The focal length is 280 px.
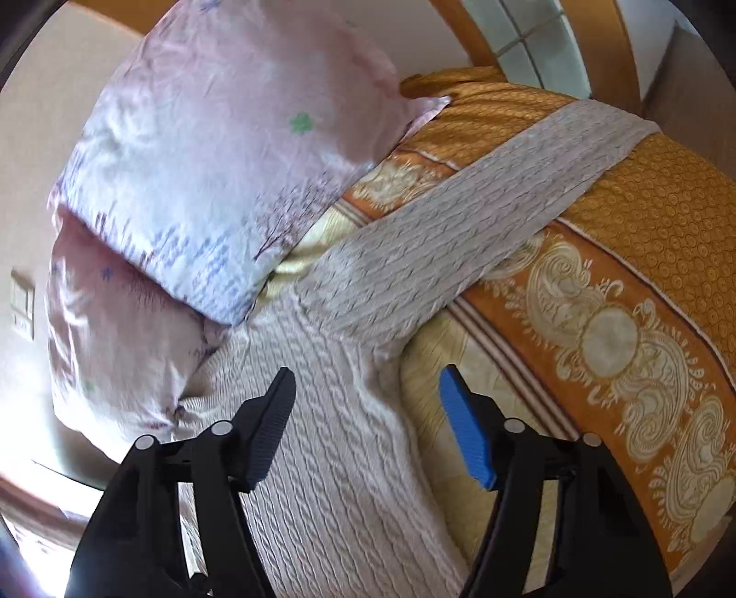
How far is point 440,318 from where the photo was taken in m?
0.196

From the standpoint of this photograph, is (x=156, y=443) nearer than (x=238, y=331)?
Yes

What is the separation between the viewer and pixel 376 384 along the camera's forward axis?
0.641ft

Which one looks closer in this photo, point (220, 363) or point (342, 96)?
point (342, 96)

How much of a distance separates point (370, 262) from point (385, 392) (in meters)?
0.122

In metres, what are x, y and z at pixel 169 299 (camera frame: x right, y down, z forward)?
(-0.299, 0.000, 0.355)

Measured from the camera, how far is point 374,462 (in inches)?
6.81

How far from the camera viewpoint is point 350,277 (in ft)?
0.889

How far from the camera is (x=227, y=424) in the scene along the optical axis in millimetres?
72

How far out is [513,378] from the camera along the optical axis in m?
0.146

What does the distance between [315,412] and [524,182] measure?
266 millimetres

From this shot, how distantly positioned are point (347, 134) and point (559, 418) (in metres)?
0.310

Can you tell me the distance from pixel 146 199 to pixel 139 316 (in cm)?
17.9

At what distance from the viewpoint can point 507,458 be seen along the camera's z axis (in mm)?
64

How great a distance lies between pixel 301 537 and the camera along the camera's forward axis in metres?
0.181

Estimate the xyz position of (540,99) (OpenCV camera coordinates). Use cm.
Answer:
(18.8, -21.6, 20.6)

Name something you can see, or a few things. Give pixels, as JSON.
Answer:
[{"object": "yellow-and-orange patterned bedspread", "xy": [644, 258]}]

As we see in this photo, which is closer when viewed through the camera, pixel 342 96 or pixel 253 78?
pixel 253 78
